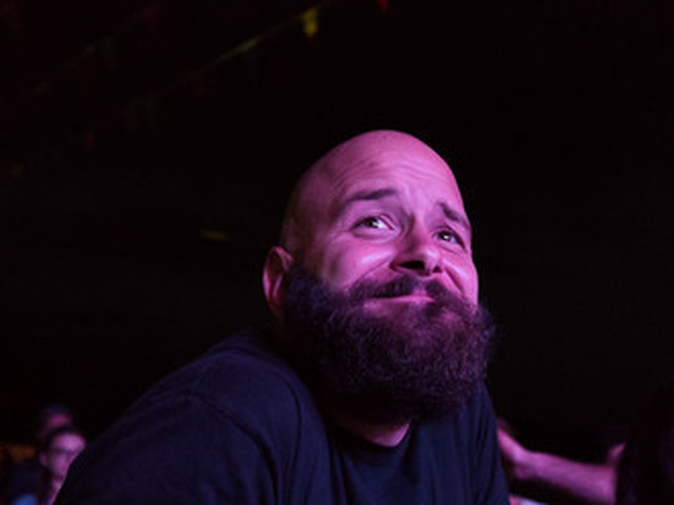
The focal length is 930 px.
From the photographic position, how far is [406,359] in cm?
149

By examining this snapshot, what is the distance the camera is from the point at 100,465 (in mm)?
1238

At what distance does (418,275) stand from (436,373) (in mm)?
194

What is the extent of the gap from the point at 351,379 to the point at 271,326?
0.98 feet

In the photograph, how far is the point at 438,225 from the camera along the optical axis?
5.67 ft

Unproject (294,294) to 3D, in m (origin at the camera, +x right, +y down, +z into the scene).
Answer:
(-0.07, 0.08, 1.67)

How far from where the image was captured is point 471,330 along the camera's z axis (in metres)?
1.60

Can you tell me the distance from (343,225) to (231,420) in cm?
53

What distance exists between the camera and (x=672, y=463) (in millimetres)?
2285

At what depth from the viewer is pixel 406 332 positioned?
5.01ft

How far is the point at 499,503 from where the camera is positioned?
1.75 m

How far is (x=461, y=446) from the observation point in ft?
5.69

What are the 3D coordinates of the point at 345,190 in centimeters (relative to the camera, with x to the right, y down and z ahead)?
(2, -11, 175)

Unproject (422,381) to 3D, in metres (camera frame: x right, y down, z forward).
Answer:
(0.14, 0.21, 1.49)

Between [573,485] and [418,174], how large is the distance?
114 inches

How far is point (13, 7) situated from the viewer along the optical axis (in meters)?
7.39

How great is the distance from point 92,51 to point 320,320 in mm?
6930
